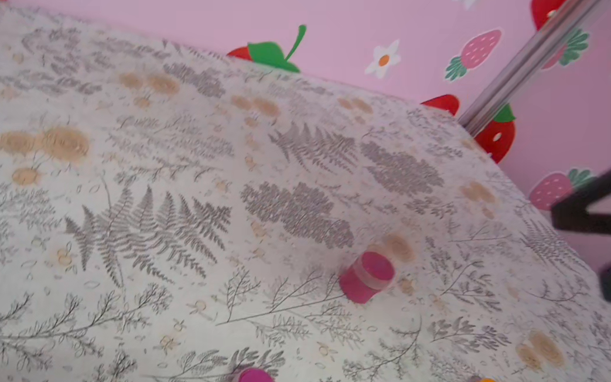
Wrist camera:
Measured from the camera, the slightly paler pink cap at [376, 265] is 35.3 centimetres away.
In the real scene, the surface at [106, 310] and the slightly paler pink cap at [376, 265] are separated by 22.3 centimetres, point to point.
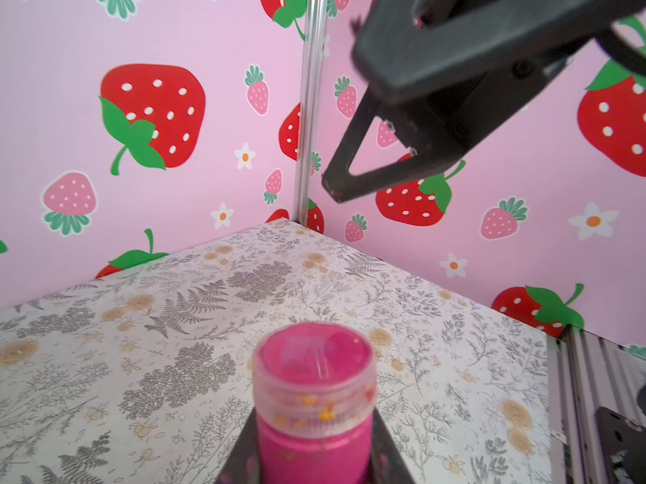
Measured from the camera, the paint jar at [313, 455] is 6.2 centimetres away.
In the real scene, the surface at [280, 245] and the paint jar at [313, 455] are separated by 67.4 centimetres, point to point.
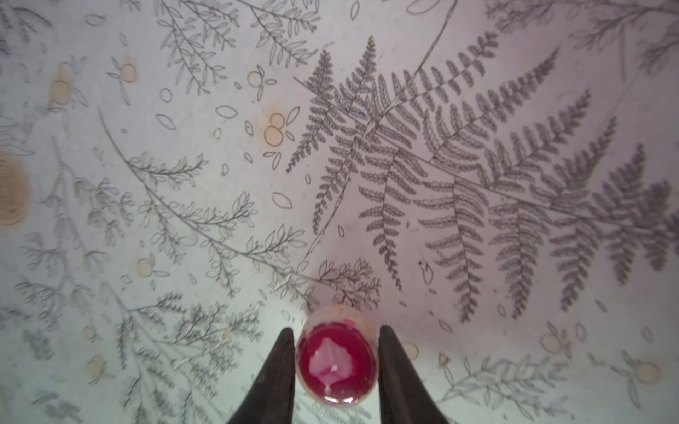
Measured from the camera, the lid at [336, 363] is 7.9 centimetres away.
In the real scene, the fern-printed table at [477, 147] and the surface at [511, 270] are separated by 4.9 centimetres, point to point.
